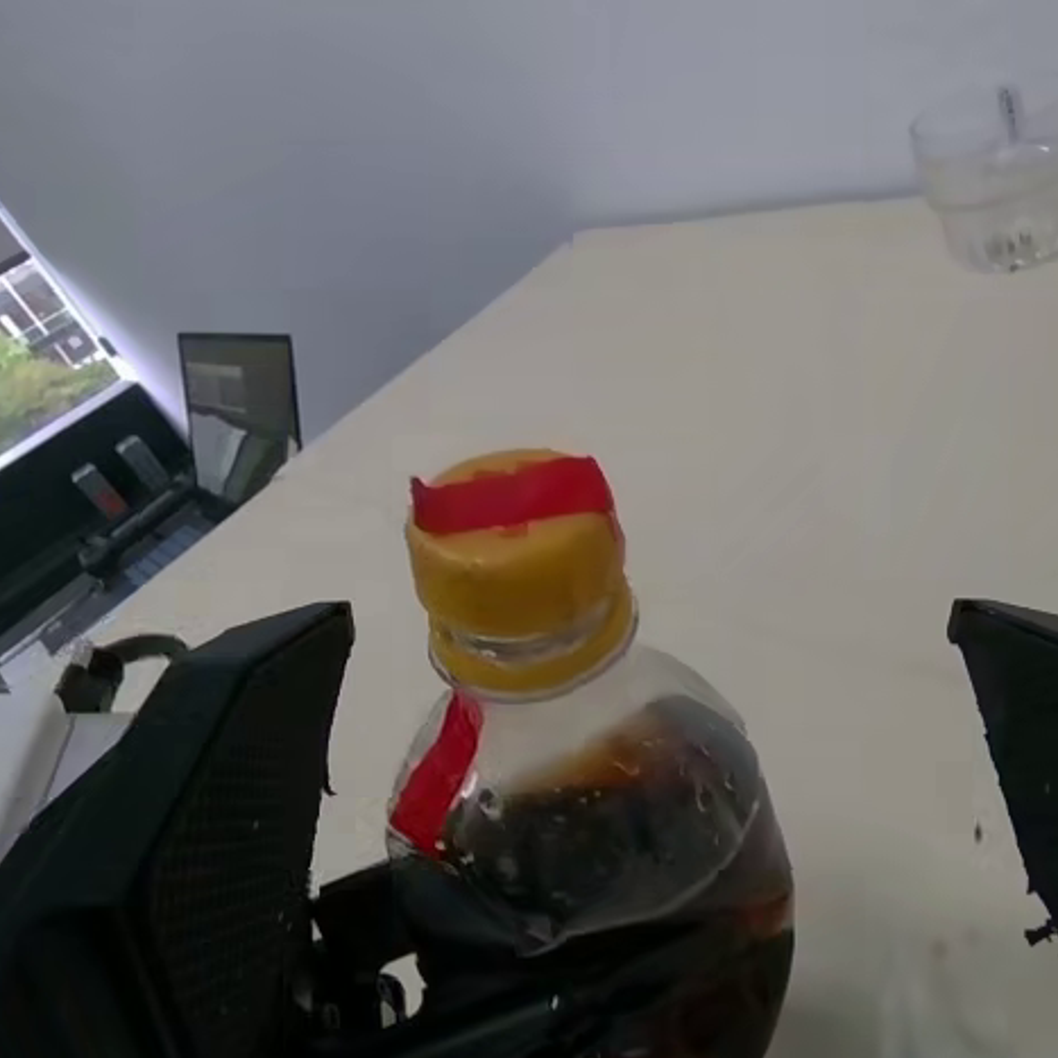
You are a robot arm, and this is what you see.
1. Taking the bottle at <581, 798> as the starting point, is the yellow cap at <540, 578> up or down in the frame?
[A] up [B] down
A
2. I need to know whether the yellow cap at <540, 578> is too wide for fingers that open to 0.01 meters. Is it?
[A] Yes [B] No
A
